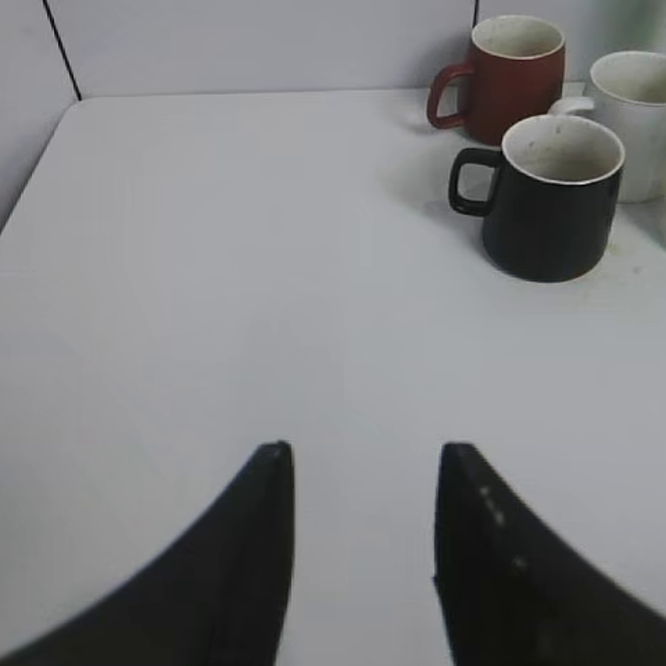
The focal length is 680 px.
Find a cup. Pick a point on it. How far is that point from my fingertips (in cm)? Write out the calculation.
Where the fingertips would meet: pixel (363, 511), depth ≈ 12.0 cm
Cup: pixel (547, 211), depth ≈ 44.7 cm
Forward = object depth - fingertip depth = 44.7 - 12.0 = 32.7 cm
Right of the fingertips ≈ 12.7 cm
Down from the fingertips ≈ -10.0 cm
Total distance = √(forward² + right² + down²) = √(32.7² + 12.7² + (-10.0)²) = 36.5 cm
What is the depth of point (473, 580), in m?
0.091
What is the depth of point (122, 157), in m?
0.618
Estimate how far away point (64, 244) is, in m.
0.536
